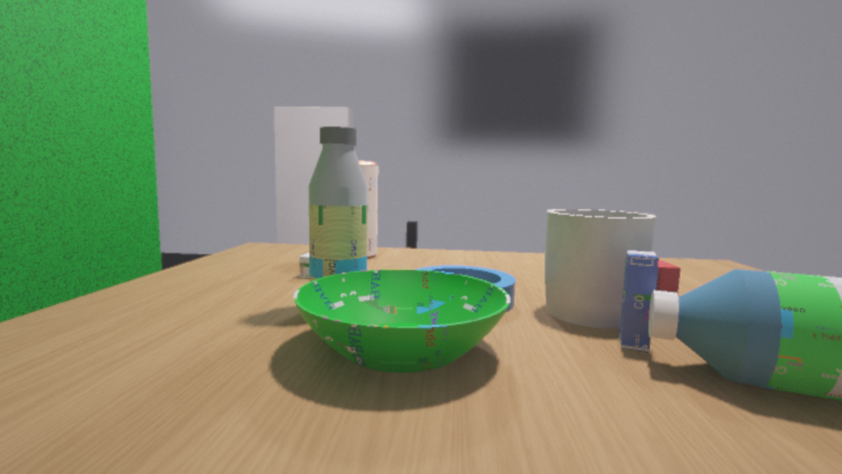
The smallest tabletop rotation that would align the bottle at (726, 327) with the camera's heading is 67 deg.
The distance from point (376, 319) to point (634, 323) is 186 millimeters.
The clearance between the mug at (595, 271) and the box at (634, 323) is 18 millimeters.
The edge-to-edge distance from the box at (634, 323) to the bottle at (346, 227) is 202 millimeters.
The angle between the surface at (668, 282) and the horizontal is 90 deg.
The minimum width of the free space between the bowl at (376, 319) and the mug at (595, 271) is 72 millimeters.
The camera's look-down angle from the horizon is 8 deg.
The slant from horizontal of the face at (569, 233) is 90 deg.
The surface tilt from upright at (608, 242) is 1 deg.
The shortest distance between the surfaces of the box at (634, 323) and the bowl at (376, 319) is 83 millimeters.
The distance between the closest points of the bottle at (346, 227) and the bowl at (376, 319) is 5 millimeters.
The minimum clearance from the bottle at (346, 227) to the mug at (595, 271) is 156 millimeters.
